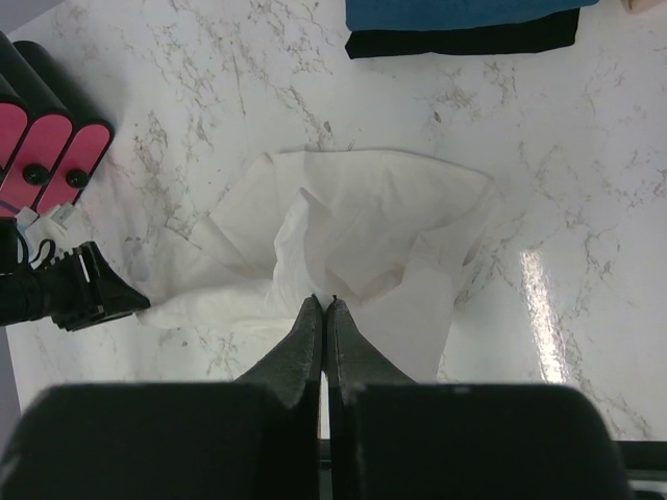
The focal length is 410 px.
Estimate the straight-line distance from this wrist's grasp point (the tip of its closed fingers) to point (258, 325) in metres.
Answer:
0.369

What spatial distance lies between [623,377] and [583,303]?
80 mm

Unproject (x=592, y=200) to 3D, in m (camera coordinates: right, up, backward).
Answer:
(0.254, 0.049, -0.394)

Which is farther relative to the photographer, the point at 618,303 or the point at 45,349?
the point at 45,349

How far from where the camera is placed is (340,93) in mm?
481

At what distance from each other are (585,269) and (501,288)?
80 mm

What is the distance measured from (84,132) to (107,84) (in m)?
0.097

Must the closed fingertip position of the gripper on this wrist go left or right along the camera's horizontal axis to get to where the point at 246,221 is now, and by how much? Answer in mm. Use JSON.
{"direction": "left", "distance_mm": 111}

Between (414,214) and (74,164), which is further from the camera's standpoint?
(74,164)

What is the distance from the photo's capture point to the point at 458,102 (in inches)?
17.06

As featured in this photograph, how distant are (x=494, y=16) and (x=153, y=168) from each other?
477 millimetres

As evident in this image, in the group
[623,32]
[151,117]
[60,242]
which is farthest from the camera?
[151,117]

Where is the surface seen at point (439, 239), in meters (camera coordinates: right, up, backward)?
(0.115, 0.013, -0.436)

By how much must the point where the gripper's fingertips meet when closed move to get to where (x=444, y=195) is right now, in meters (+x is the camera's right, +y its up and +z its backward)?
(0.125, 0.081, -0.294)

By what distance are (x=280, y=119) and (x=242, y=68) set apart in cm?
9.1

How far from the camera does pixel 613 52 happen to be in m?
0.379

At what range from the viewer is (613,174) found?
0.386 metres

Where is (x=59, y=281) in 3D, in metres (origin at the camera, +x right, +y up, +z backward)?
(-0.325, -0.037, -0.483)

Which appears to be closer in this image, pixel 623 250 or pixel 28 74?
pixel 623 250

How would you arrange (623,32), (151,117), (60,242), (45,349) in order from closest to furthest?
(623,32) → (60,242) → (151,117) → (45,349)

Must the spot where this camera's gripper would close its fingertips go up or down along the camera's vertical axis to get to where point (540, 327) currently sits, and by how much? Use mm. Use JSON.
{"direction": "down", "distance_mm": 58}

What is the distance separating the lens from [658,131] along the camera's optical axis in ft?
1.217

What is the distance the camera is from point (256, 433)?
36 millimetres

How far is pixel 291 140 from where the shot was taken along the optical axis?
1.670ft

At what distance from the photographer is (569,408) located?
0.033m

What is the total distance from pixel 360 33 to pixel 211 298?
13.69 inches

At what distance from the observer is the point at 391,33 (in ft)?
1.377
